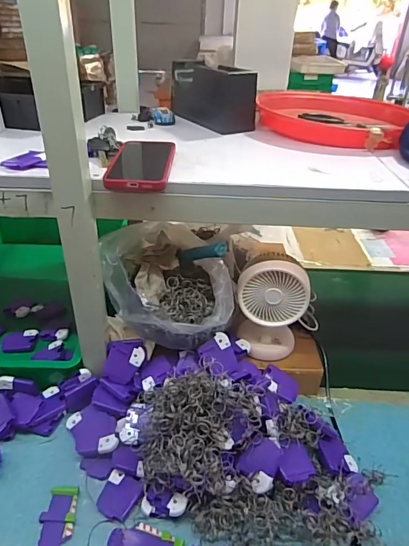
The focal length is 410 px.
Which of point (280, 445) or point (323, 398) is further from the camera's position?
point (323, 398)

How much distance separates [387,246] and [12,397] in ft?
3.326

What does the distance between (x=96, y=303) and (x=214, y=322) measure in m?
0.176

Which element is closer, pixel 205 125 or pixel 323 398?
pixel 323 398

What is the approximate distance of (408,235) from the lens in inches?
48.45

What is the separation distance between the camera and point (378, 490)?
0.566 metres

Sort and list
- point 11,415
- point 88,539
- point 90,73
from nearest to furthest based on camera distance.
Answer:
point 88,539, point 11,415, point 90,73

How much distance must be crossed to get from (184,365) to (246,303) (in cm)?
13.7

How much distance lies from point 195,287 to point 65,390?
0.262 m

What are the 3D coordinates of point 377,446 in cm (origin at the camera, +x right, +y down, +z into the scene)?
(26.2, 26.3, 63.0)

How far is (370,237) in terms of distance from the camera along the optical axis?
1.224 metres

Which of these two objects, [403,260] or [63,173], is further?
[403,260]

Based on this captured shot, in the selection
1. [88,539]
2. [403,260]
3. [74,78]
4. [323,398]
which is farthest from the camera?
[403,260]

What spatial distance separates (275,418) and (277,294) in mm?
182

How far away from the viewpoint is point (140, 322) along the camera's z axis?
0.639 m

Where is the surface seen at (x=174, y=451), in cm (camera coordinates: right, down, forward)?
(-3.8, 22.3, 51.4)

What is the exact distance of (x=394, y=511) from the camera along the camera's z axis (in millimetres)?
547

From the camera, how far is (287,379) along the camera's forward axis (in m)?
0.668

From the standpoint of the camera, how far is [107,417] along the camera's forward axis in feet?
2.069

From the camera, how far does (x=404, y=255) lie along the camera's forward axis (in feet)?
3.805

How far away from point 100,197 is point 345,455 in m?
0.508

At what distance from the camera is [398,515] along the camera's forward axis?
0.544 meters

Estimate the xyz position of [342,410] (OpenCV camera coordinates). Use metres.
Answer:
(0.228, 0.227, 0.686)
